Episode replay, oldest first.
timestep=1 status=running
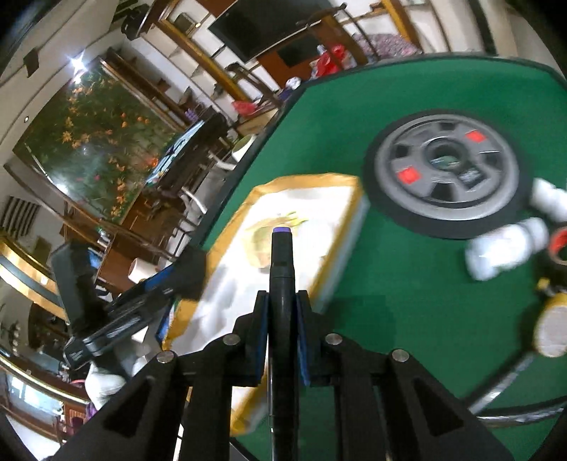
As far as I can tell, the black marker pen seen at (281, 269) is 120 millimetres from the camera.
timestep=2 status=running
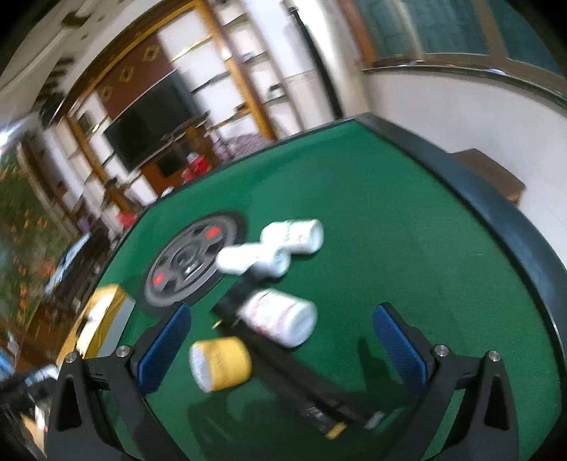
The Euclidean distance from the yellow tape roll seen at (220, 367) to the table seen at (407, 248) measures 192 millimetres.
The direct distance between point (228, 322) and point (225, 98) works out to 2284 millimetres.
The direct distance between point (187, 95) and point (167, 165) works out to 883 millimetres.
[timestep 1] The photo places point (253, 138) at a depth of 1695 millimetres.
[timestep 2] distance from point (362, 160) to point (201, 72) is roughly 2205 millimetres
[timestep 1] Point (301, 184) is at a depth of 265 millimetres.
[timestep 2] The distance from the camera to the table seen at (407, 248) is 184 millimetres.
